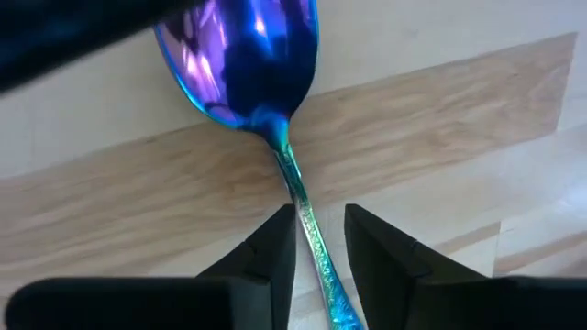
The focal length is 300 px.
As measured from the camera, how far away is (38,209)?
9.4cm

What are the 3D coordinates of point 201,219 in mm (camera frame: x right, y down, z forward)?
(-35, 19, 111)

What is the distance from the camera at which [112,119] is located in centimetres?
9.0

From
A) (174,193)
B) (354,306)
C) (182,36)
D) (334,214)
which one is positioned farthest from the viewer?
(354,306)

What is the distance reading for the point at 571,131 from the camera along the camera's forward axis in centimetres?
14.8

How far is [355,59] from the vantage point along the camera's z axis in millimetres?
103

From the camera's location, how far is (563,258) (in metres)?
0.194

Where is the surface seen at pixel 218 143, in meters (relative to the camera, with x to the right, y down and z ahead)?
(-0.026, -0.008, 0.102)

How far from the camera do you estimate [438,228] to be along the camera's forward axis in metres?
0.149

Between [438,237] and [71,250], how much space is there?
0.160 meters

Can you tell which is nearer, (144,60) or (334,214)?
(144,60)

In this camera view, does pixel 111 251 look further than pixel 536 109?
No

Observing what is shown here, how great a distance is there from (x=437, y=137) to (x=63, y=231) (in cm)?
14.6

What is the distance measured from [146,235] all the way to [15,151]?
0.150 feet

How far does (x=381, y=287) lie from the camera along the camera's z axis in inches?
2.90

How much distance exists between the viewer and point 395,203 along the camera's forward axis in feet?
0.441

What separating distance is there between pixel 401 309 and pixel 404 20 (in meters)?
0.092

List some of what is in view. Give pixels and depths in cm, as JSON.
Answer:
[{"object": "spoon", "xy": [267, 102], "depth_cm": 8.9}]
